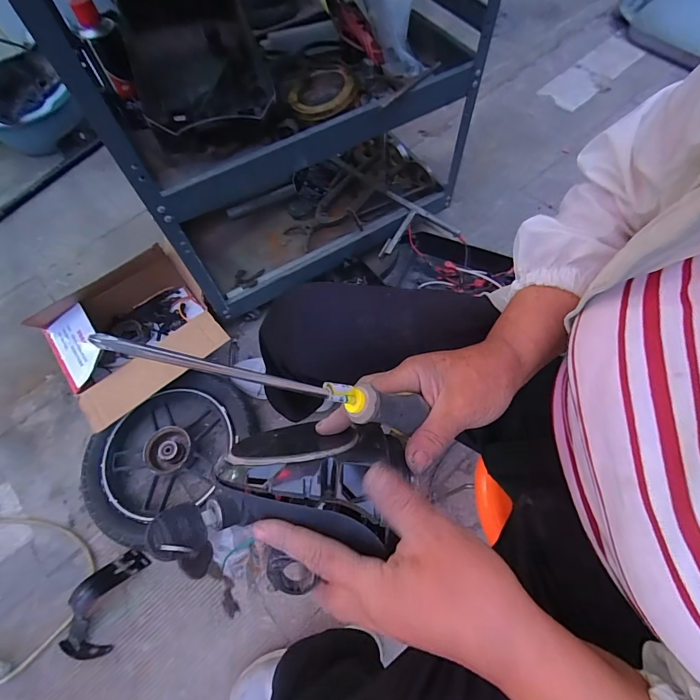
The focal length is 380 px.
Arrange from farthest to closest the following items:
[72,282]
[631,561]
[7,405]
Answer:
[72,282] > [7,405] > [631,561]

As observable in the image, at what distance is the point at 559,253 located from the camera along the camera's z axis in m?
0.32

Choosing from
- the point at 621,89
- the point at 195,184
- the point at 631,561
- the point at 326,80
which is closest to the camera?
the point at 631,561

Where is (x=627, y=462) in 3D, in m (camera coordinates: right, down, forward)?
(0.149, 0.060, 0.206)

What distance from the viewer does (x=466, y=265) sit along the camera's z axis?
1.02 meters

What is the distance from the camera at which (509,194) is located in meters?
1.14

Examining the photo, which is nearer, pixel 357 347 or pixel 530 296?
pixel 530 296

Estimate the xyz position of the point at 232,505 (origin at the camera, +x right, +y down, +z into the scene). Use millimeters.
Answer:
(-78, 103, 255)

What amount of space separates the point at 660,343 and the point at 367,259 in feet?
2.78

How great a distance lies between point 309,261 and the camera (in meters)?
0.94

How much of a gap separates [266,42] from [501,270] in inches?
29.11

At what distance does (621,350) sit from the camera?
8.80 inches

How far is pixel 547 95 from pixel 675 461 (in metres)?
1.67

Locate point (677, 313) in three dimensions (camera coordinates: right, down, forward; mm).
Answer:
(174, -19, 204)

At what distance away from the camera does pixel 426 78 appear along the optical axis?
0.71m

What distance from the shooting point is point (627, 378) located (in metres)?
0.22

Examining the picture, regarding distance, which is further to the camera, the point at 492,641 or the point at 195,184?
the point at 195,184

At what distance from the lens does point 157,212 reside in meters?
0.62

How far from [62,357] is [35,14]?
652 millimetres

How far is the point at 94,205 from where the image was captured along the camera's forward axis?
123.0 cm

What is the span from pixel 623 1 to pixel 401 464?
227.4 centimetres

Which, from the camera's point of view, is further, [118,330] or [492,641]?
[118,330]

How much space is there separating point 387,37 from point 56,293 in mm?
1066
